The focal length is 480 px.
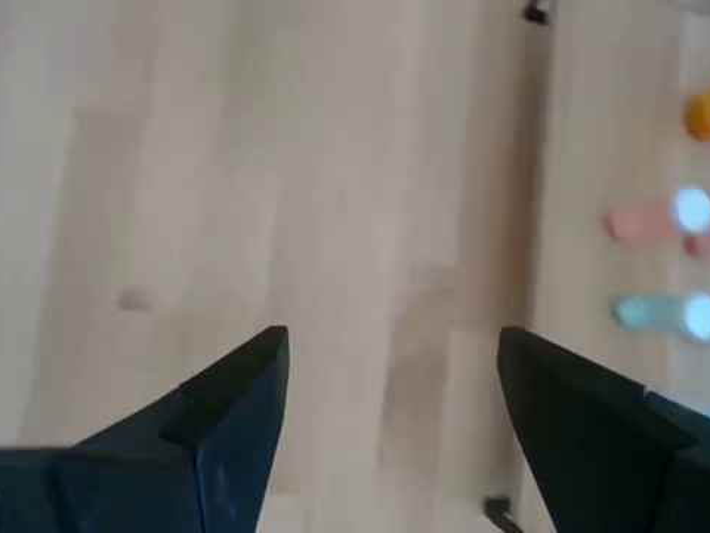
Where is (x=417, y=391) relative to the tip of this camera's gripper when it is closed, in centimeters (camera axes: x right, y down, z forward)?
(3.8, 7.4, 25.2)

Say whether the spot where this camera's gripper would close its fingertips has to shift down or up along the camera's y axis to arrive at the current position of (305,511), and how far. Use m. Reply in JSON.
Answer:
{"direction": "down", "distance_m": 0.153}

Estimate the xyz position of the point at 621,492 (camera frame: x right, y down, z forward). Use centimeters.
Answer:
(3.7, 3.1, 6.7)

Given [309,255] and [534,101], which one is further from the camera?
[534,101]

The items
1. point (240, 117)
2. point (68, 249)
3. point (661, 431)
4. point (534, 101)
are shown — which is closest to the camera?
point (661, 431)

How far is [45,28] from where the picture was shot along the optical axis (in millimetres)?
315

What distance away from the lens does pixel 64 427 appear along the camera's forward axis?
30.5cm

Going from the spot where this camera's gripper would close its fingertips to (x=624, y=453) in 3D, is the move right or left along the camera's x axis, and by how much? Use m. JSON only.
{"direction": "right", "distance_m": 0.028}

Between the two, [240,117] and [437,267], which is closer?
[240,117]

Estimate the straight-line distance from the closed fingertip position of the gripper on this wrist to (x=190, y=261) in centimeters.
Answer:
25.1

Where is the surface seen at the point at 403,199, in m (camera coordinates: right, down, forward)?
(0.036, -0.051, 0.367)

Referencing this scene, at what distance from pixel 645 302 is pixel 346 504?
25.1cm

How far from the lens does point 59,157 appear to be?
1.027ft

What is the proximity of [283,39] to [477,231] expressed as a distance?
0.671 feet

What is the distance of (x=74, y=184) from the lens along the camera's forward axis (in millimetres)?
314

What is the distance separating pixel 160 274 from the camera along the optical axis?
324mm

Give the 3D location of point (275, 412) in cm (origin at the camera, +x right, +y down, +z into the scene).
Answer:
(-1.5, 2.8, 9.1)

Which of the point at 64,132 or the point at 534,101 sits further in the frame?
the point at 534,101

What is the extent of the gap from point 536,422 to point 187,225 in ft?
0.944

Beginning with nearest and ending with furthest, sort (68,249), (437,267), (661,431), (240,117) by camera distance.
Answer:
(661,431) < (68,249) < (240,117) < (437,267)

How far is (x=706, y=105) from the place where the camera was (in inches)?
14.43

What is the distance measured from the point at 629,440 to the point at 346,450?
304mm

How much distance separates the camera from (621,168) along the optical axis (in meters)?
0.362

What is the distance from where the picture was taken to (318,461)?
34.2cm

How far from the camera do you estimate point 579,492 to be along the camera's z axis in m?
0.077

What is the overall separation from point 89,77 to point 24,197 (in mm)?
90

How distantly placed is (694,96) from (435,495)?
1.196 ft
